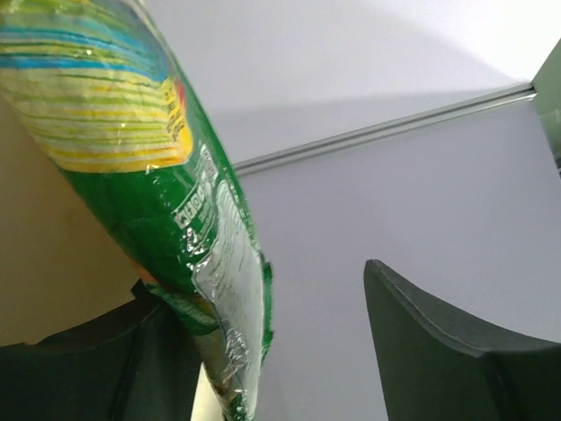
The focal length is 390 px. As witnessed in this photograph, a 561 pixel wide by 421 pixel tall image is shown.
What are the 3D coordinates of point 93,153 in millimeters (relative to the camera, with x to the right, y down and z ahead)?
(-33, -10, 69)

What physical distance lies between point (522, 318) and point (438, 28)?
628 mm

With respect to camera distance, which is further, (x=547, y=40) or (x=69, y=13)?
(x=547, y=40)

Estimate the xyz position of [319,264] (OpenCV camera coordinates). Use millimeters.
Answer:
(96, 130, 941)

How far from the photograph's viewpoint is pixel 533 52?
2.418 ft

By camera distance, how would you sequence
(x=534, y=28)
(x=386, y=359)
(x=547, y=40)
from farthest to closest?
(x=547, y=40) → (x=534, y=28) → (x=386, y=359)

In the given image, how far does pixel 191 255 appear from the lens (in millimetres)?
85

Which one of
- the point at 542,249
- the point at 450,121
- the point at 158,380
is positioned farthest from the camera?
the point at 450,121

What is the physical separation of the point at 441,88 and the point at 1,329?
872 mm

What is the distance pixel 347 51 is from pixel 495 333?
61.1cm

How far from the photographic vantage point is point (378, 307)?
12.5 centimetres

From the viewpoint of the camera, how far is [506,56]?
2.397 ft

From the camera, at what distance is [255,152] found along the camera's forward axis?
95.1 centimetres

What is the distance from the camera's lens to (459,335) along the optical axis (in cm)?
7.2

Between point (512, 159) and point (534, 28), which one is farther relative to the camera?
point (512, 159)

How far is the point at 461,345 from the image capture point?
0.212ft

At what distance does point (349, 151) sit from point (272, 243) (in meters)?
0.298

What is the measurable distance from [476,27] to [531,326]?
0.621 m

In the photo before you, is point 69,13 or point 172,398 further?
point 172,398

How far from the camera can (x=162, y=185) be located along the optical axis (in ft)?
0.253

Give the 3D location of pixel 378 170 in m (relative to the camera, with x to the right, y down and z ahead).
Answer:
(0.239, -0.097, 0.928)

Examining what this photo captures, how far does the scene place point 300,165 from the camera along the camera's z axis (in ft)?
3.225

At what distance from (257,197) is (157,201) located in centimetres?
92.8
